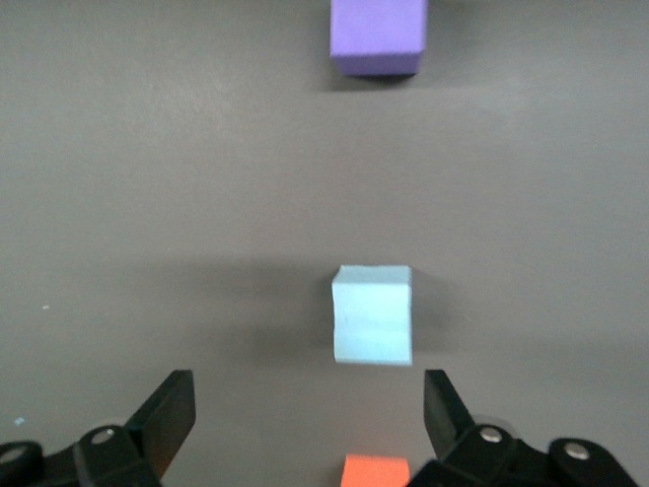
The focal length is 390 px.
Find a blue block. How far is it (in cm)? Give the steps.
Pixel: (372, 315)
Edge pixels: (334, 316), (411, 315)
Size in the image = √((411 - 334)² + (316 - 315)²) = 77 px
Physical size ≈ 5.4 cm
Depth = focal length × physical size / size in the image = 390 × 5.4 / 77 = 27.4 cm
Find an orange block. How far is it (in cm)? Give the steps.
Pixel: (375, 472)
Edge pixels: (343, 470), (410, 470)
Size in the image = 410 - 343 = 67 px
Physical size ≈ 6.3 cm
Depth = focal length × physical size / size in the image = 390 × 6.3 / 67 = 36.7 cm
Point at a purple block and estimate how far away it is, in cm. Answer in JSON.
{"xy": [376, 36], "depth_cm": 25.7}
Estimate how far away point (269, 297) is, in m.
0.37
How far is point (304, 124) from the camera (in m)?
0.34
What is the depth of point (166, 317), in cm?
39.2
